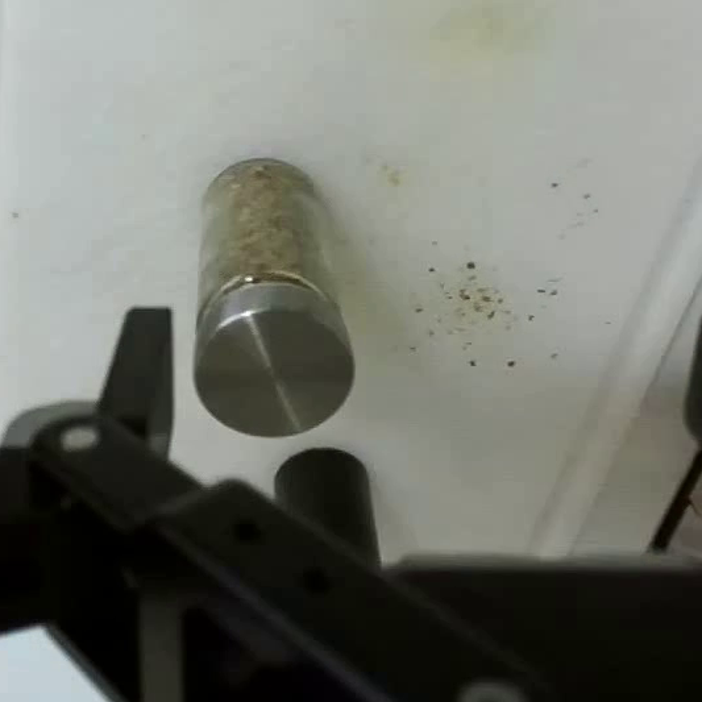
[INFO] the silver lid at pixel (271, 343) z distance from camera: 25.8cm
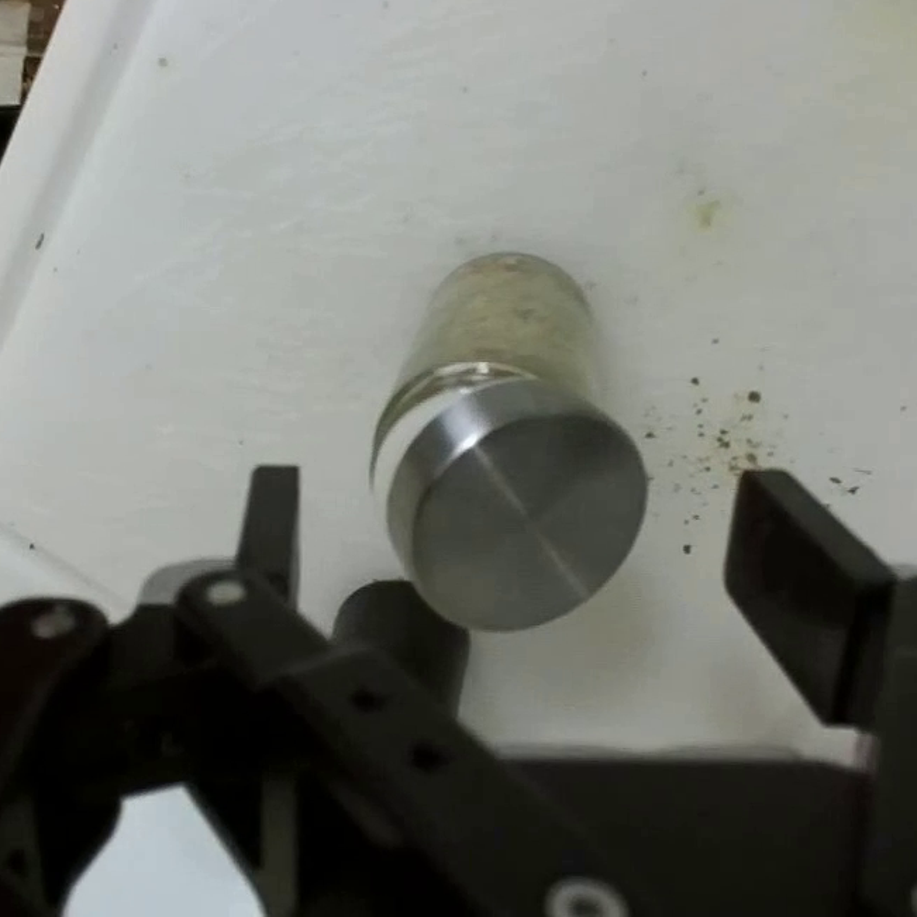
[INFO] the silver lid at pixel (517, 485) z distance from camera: 17.1cm
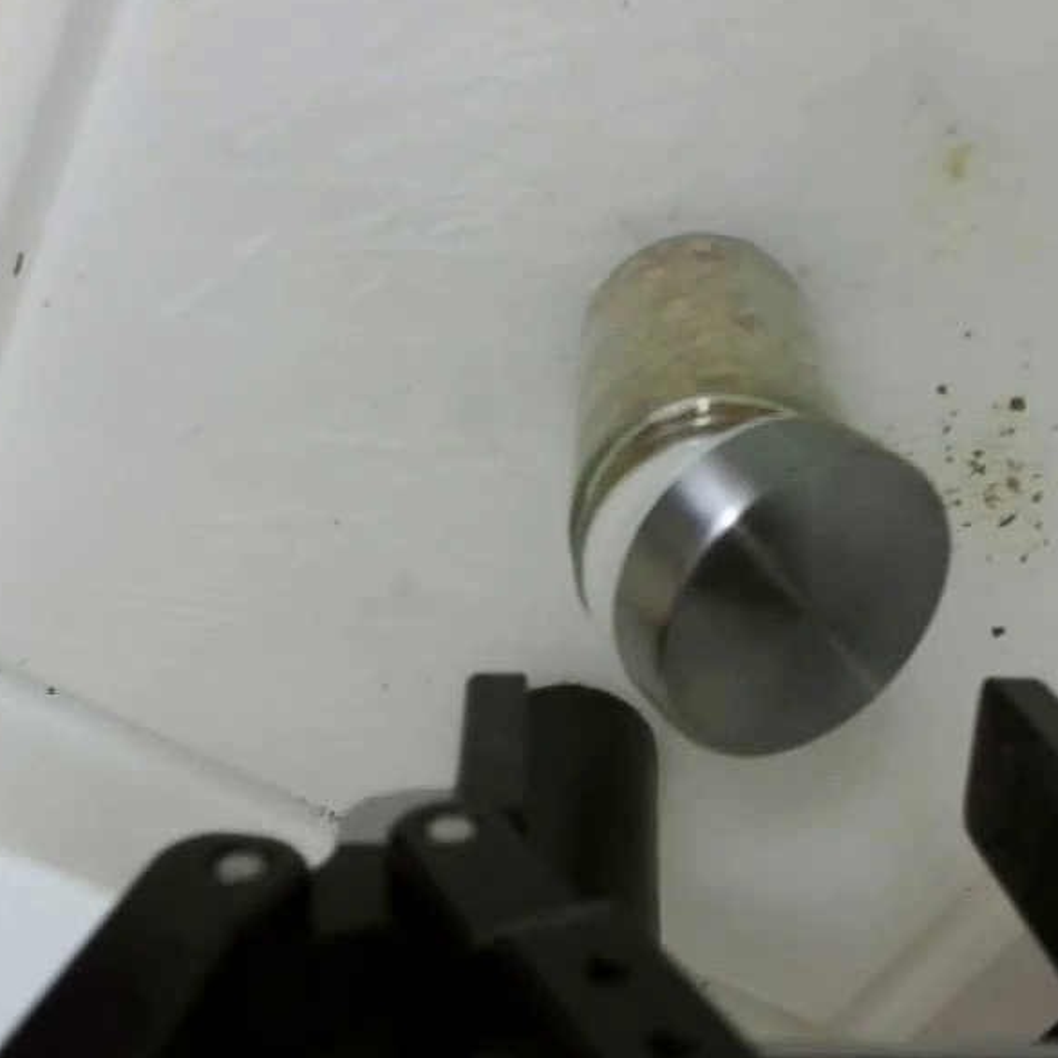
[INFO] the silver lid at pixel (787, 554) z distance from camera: 15.8cm
